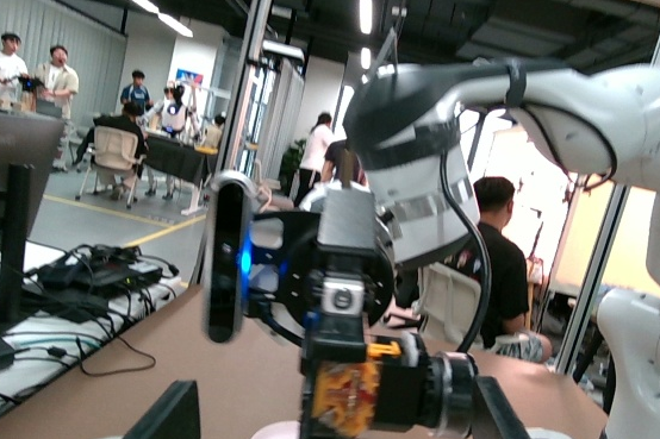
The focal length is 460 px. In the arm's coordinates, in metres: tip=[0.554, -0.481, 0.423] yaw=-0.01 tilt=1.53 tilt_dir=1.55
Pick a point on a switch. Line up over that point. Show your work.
Switch: at (344, 396)
Spot straight below the gripper: below the picture
Error right in the picture ≈ 0.004 m
Error up in the picture ≈ 0.016 m
Picture right, in the arm's axes = (cos(yaw), sin(yaw)) = (cos(-0.01), sin(-0.01)) = (1.000, -0.010)
Picture up, in the arm's axes = (-sin(yaw), cos(yaw)) = (0.010, 1.000)
Move = error right · picture right + error up · picture up = 0.004 · (1.000, -0.010) + 0.016 · (0.010, 1.000) = (0.004, 0.016) m
New position = tip + move = (0.554, -0.481) + (0.004, 0.016) = (0.558, -0.465) m
Distance to move = √(0.004² + 0.016²) = 0.016 m
Already lined up (within 0.02 m)? 0.016 < 0.02, so yes
